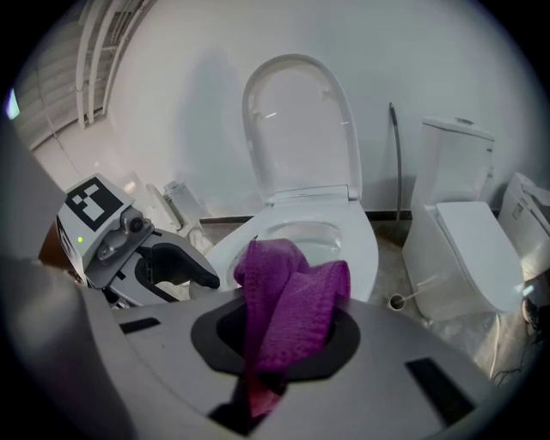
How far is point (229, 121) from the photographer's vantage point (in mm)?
735

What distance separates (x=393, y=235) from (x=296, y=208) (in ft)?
2.53

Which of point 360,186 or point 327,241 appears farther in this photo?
point 327,241

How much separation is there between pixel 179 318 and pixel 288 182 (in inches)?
21.79

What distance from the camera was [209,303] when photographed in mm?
65

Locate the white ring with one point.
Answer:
(364, 249)

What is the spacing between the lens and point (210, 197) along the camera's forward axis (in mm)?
1333

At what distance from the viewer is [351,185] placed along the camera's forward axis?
45.2 cm

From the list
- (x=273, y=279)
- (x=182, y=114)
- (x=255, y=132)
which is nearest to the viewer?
(x=273, y=279)

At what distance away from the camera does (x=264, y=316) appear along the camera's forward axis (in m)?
0.07

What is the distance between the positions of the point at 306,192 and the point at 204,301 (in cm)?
51.0

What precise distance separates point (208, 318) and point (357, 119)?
0.89 metres

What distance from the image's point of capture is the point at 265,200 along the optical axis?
58.4cm

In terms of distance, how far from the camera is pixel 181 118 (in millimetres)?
776

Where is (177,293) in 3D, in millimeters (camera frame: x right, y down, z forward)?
(-920, 674, 926)

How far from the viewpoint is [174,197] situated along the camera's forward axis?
843mm

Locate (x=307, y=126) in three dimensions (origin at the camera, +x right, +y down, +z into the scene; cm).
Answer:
(10.6, -33.5, 40.2)

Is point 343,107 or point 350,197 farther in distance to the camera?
point 350,197
